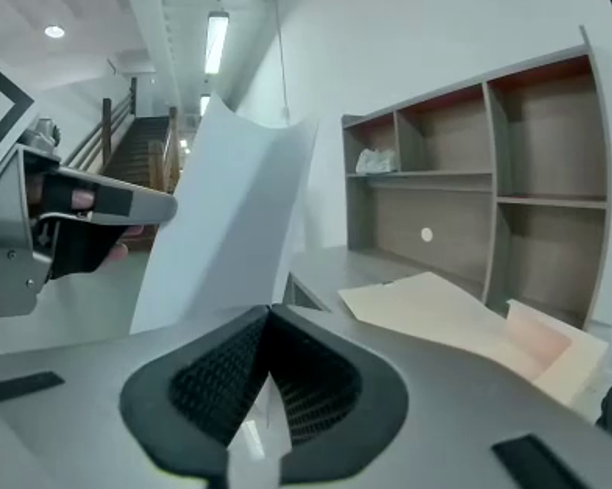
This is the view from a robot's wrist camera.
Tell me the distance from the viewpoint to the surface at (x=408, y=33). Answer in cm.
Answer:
64.1
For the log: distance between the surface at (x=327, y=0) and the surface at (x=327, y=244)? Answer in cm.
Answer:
154.0
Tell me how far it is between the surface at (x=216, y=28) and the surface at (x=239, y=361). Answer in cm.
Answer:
250.7
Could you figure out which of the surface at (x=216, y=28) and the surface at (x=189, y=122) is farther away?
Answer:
surface at (x=189, y=122)
